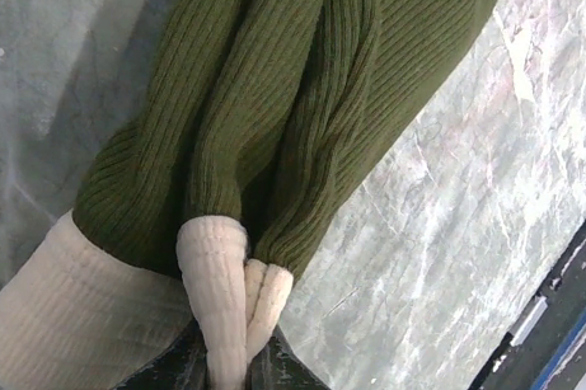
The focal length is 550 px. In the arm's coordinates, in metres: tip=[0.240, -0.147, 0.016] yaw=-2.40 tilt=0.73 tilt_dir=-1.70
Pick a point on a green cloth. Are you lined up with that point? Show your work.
Green cloth: pixel (317, 40)
Going straight down, the gripper lands at: (217, 301)
Offset right in the picture: about 0.012 m
Offset up in the picture: about 0.072 m
Picture right, in the arm's axes = (cos(yaw), sin(yaw)) = (cos(-2.40), sin(-2.40)) = (-0.737, -0.675)
Picture up, in the arm's axes = (-sin(yaw), cos(yaw)) = (0.675, -0.737)
Move = offset right * picture right + offset up * picture up = 0.012 * (-0.737, -0.675) + 0.072 * (0.675, -0.737) = (0.040, -0.061) m
Goal = tip + move = (0.240, -0.147) + (0.040, -0.061) = (0.280, -0.208) m
Distance to move = sqrt(0.040^2 + (-0.061)^2) = 0.073 m
Lined up (within 0.02 m)? 0.073 >= 0.02, so no
